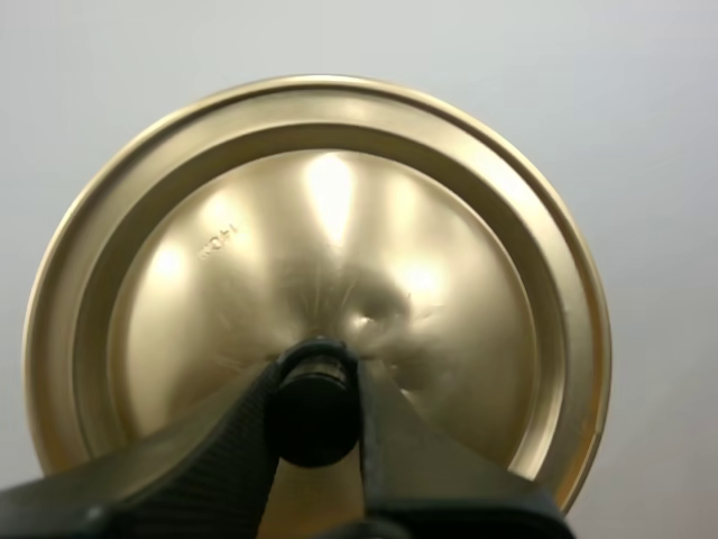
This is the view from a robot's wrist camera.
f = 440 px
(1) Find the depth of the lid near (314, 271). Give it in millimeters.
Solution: 149
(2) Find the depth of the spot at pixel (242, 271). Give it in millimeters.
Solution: 150
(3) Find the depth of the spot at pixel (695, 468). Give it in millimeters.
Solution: 436
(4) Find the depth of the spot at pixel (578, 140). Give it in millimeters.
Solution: 365
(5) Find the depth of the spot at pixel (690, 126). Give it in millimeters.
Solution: 372
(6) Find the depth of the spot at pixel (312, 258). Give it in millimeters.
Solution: 149
